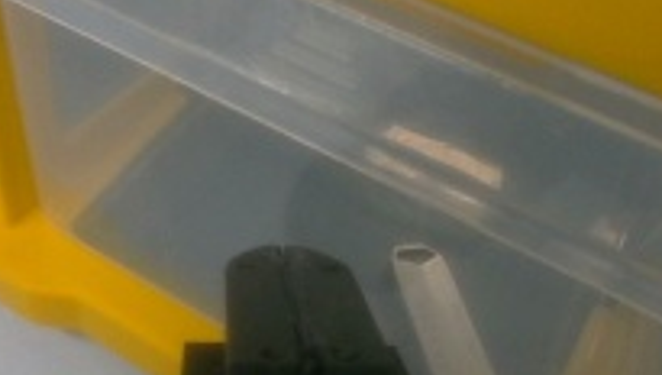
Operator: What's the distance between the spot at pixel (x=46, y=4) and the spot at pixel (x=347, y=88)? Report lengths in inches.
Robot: 1.6 inches.
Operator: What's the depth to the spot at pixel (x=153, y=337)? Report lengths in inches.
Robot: 5.2 inches.
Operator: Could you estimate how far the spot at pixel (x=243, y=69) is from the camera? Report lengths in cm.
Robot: 8.2 centimetres.
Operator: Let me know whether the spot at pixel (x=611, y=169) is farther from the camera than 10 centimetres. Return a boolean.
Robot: False
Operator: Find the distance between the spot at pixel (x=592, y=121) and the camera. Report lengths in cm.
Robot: 7.0 centimetres.
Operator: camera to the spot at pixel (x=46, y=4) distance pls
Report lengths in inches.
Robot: 3.4 inches.
